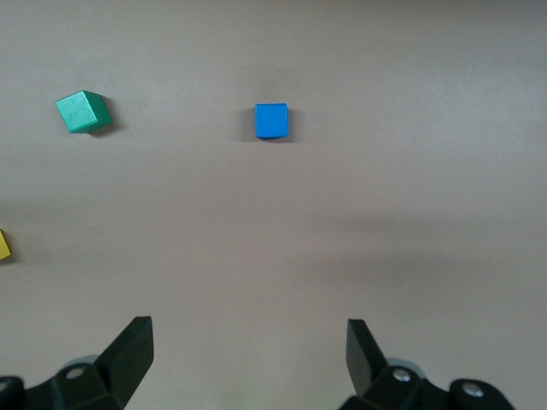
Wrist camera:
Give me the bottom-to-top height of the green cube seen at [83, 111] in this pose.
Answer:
5.0 cm
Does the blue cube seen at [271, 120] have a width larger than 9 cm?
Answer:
no
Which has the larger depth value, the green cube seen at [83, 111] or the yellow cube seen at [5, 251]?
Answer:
the yellow cube
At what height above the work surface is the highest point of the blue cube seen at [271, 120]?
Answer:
4.8 cm
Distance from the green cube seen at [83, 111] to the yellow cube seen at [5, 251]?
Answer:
29.3 cm
